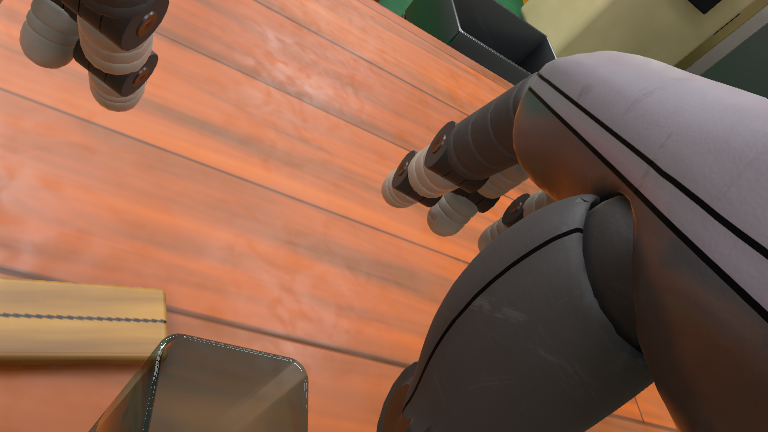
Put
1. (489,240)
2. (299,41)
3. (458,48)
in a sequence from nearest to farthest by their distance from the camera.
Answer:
1. (489,240)
2. (299,41)
3. (458,48)

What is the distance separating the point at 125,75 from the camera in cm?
14.1

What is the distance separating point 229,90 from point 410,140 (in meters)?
0.233

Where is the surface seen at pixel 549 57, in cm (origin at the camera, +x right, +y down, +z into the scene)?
(63.6, -60.9, 219.4)

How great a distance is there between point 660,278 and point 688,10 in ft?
13.918

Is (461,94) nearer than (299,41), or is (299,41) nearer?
(299,41)

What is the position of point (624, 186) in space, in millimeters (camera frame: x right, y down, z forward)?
(32, -4, 76)

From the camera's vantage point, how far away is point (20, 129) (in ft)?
1.300

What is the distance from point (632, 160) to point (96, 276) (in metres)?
0.369

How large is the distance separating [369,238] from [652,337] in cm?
48.5

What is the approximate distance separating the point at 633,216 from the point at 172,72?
0.514 meters

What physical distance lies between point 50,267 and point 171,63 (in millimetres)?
240

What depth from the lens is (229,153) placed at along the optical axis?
19.74 inches

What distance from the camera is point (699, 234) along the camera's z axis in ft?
0.194

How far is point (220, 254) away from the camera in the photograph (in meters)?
0.436

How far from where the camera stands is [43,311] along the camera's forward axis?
12.91 inches

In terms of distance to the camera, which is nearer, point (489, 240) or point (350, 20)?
point (489, 240)

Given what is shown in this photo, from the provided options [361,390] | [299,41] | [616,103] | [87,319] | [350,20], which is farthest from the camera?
[350,20]

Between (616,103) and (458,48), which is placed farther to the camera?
(458,48)

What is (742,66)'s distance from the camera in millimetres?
2792

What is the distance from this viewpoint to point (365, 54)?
0.748m

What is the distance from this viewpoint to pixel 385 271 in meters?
0.534

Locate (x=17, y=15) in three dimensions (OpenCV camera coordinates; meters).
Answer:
(-0.289, -0.158, 0.450)
